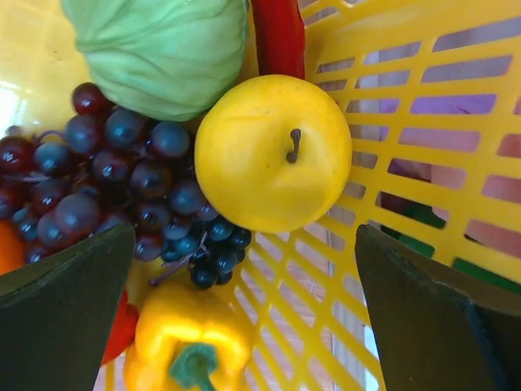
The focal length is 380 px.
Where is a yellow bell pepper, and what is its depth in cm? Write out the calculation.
Pixel: (188, 354)
Endpoints: (134, 340), (241, 372)
Apparent size = √((241 - 134)² + (372 - 340)²) = 112 px
Real size ≈ 6.5 cm
Distance from the camera = focal length · real size / apparent size = 380 · 6.5 / 112 = 22.1 cm
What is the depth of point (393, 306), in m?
0.109
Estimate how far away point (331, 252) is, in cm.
19.8
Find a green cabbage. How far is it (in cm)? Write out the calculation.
Pixel: (159, 21)
Endpoints: (76, 38), (246, 38)
Apparent size = 246 - 76 = 170 px
Real size ≈ 7.3 cm
Distance from the camera = focal length · real size / apparent size = 380 · 7.3 / 170 = 16.3 cm
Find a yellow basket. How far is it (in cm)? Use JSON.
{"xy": [442, 47], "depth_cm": 17.4}
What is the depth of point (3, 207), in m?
0.201
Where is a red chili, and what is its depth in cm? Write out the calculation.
Pixel: (278, 21)
Endpoints: (254, 20), (298, 12)
Apparent size = √((298 - 254)² + (20 - 12)²) = 45 px
Real size ≈ 2.2 cm
Distance from the camera = focal length · real size / apparent size = 380 · 2.2 / 45 = 18.6 cm
